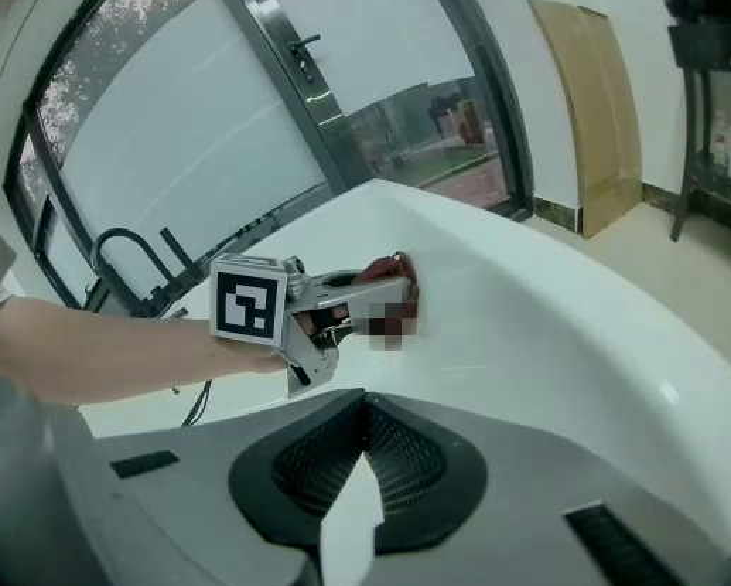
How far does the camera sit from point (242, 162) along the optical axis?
76.0 cm

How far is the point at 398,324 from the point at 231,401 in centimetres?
79.1

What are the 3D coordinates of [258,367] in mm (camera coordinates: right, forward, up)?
(-111, 202, -77)

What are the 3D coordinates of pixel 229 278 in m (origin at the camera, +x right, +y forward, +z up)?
(-0.111, 0.159, 0.012)

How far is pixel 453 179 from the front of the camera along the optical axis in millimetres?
886

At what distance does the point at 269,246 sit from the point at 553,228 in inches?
47.15

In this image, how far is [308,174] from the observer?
32.75 inches

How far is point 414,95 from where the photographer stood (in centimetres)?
66.7

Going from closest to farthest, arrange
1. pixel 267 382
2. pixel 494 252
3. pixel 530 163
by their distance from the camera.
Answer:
1. pixel 494 252
2. pixel 267 382
3. pixel 530 163

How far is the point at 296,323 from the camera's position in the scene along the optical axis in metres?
0.18

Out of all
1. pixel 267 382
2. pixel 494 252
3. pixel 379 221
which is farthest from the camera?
pixel 267 382

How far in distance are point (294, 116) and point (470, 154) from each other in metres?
0.78

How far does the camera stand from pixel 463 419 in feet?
0.23

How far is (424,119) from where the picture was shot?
0.73 m

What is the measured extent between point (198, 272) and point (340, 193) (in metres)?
0.62

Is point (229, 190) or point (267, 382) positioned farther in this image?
point (229, 190)

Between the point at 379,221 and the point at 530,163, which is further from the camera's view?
the point at 530,163

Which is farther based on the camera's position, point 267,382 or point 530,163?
point 530,163

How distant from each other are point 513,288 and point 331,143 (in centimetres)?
90.7

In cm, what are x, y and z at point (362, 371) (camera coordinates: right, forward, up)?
(-0.9, 60.8, -23.1)

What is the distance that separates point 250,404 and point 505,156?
1.54 meters

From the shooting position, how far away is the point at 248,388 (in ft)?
2.17

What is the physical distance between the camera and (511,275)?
8.8 cm
